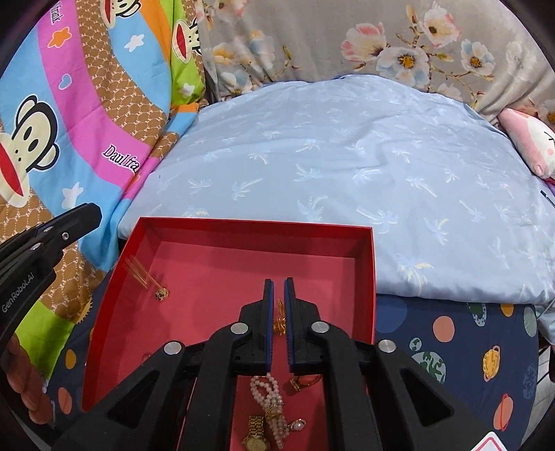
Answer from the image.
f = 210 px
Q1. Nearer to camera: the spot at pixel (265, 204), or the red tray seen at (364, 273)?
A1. The red tray seen at (364, 273).

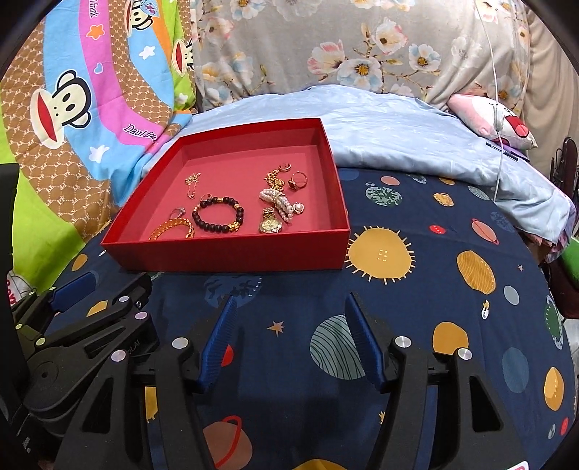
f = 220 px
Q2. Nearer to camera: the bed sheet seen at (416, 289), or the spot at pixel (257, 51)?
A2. The bed sheet seen at (416, 289).

